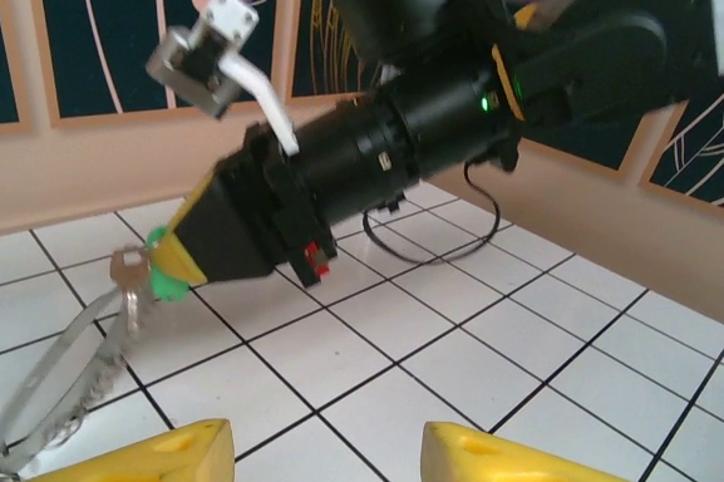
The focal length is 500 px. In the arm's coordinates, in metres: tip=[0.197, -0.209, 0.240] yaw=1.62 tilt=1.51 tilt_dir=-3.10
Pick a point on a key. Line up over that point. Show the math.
Key: at (168, 289)
Where the gripper would land: below the image
Offset right in the image ≈ -0.078 m
Offset up in the image ≈ 0.178 m
Image right, in the arm's axes = (cos(yaw), sin(yaw)) = (cos(1.62), sin(1.62)) = (-0.049, 0.999)
Image up, in the arm's axes = (-sin(yaw), cos(yaw)) = (-0.999, -0.049)
Move = offset right × image right + offset up × image up = -0.078 × (-0.049, 0.999) + 0.178 × (-0.999, -0.049) = (-0.174, -0.087) m
New position = tip + move = (0.197, -0.209) + (-0.174, -0.087) = (0.023, -0.296) m
Length of the move = √((-0.174)² + (-0.087)²) = 0.195 m
Lined up already (within 0.02 m)? 0.195 ≥ 0.02, so no
